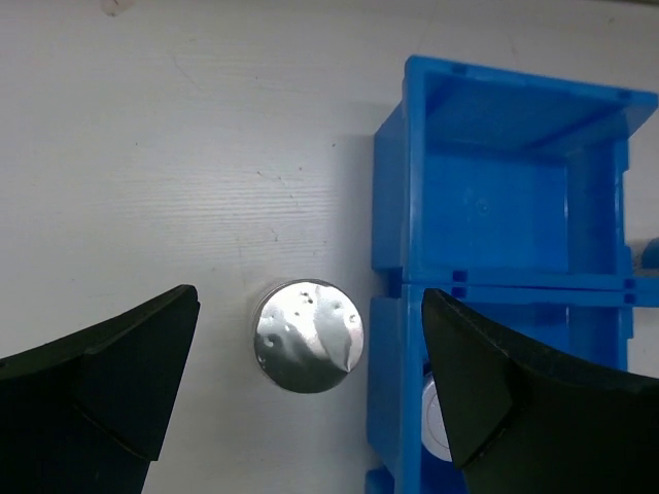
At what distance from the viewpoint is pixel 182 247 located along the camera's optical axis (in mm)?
337

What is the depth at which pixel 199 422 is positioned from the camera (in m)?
0.329

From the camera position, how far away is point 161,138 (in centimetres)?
33.9

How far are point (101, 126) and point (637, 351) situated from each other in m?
0.559

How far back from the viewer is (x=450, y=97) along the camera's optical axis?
0.304 metres

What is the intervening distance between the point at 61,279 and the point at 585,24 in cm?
57.5

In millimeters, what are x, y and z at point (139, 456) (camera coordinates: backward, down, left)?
(-106, 54, 48)

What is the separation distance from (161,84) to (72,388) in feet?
1.069

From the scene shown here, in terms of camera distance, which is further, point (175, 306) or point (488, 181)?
point (488, 181)

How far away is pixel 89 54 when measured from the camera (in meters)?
0.333

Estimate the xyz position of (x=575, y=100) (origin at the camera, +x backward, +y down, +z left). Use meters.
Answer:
(-0.299, -0.113, -0.190)

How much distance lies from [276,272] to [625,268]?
0.310 meters

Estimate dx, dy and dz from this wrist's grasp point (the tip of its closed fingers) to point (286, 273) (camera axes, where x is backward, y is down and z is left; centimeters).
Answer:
(-20.3, 0.3, 2.5)

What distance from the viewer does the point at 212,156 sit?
34.7 cm

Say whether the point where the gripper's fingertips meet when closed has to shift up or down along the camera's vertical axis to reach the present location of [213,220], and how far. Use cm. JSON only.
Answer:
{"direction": "up", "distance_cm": 4.2}

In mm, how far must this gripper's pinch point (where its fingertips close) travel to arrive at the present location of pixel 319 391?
75

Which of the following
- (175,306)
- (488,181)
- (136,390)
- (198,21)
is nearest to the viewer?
(136,390)

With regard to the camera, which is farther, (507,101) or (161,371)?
(507,101)

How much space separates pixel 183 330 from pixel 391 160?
0.728 ft

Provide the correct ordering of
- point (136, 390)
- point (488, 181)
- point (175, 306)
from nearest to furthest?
point (136, 390)
point (175, 306)
point (488, 181)

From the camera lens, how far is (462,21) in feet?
1.332

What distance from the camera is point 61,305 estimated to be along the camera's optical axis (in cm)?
31.5

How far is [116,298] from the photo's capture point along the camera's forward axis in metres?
0.324

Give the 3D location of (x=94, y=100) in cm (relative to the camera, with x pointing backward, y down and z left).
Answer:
(-33.1, -12.5, 18.8)

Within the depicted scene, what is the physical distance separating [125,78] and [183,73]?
4.8cm

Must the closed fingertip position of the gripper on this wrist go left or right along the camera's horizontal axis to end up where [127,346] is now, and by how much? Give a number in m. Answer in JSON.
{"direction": "left", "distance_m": 0.043}

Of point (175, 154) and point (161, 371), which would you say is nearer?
point (161, 371)
